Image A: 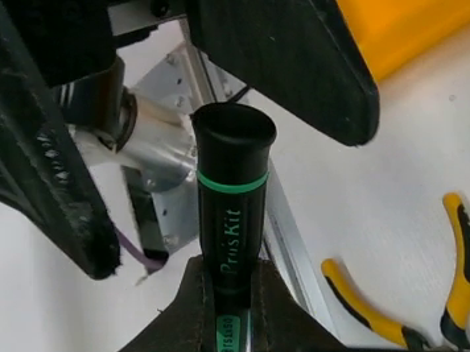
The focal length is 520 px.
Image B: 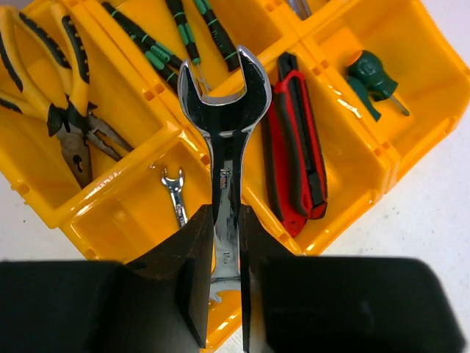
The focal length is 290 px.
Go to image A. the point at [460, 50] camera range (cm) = 35.7
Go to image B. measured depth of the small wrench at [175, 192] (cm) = 28.8
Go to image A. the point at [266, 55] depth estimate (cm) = 12.5
